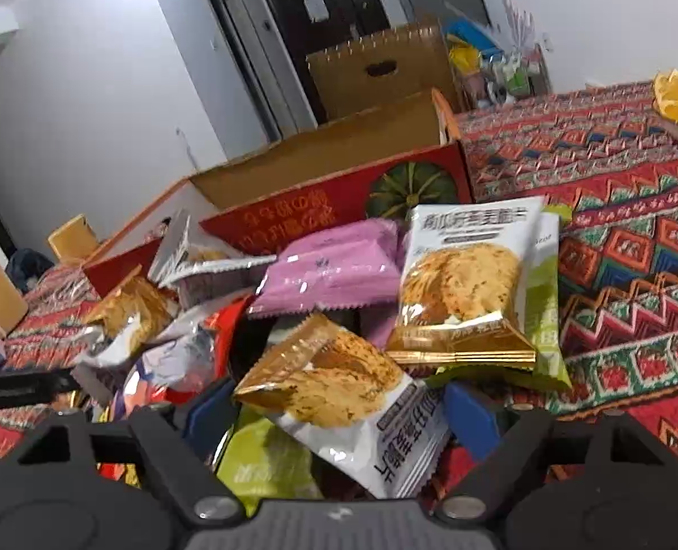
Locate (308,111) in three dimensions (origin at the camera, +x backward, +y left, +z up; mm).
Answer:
(-4617, 359, 1900)

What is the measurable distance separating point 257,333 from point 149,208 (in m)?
0.307

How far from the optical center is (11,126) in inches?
110.50

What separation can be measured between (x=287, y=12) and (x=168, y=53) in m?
2.249

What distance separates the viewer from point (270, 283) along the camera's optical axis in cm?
21.2

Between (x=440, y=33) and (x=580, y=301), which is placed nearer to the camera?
(x=580, y=301)

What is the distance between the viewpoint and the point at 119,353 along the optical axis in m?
0.213

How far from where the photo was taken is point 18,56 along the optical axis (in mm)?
2439

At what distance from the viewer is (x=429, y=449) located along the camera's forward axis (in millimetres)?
141

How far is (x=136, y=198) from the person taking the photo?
3038 millimetres

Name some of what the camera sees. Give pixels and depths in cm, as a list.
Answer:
- pink packet (335, 268): 20.9 cm
- green packet (548, 307): 16.1 cm
- upright oat-crisp packet (466, 285): 16.4 cm

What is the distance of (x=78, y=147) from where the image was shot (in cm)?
285.5

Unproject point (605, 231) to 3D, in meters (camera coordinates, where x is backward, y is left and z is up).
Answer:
(-0.221, -0.164, 0.028)

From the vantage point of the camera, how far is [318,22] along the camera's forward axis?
4070mm

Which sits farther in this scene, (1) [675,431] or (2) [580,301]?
(2) [580,301]

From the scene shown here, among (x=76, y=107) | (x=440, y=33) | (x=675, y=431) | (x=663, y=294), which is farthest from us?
(x=76, y=107)

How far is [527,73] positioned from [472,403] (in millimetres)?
1949

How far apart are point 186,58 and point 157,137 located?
2.026 feet
